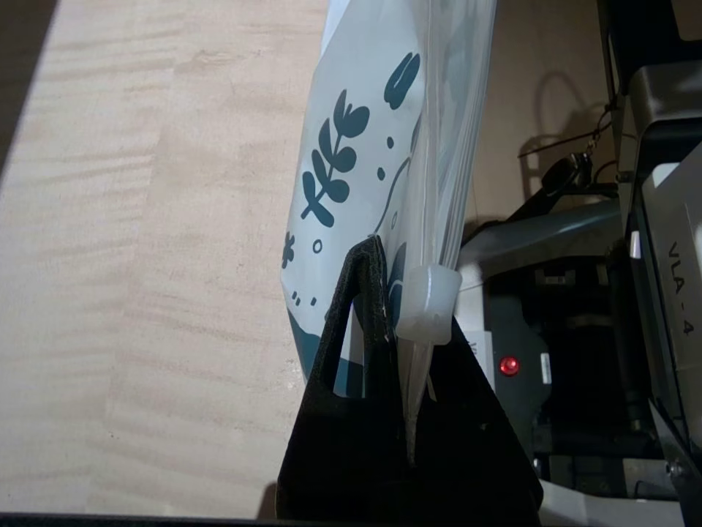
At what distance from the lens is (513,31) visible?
1.272 metres

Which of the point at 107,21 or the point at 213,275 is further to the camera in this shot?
the point at 107,21

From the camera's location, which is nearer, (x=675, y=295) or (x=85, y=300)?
(x=85, y=300)

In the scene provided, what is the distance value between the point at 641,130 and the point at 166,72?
1.093 feet

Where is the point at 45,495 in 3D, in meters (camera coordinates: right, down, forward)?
(-0.114, 0.086, 0.173)

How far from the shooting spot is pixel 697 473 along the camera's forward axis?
290 mm

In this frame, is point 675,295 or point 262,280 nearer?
point 262,280

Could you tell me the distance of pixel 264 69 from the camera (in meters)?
0.232

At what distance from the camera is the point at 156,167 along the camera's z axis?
0.218 m

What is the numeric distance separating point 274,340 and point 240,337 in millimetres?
14

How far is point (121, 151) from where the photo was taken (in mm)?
224

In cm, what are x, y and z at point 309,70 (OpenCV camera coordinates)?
(-2.0, -9.2, 23.0)

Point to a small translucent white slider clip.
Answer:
(427, 304)

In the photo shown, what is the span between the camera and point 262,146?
0.217 m

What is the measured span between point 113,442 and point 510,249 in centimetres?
65.1

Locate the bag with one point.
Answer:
(371, 147)

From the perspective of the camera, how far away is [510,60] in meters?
1.235

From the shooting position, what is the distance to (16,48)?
253 mm

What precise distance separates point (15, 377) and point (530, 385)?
0.616m
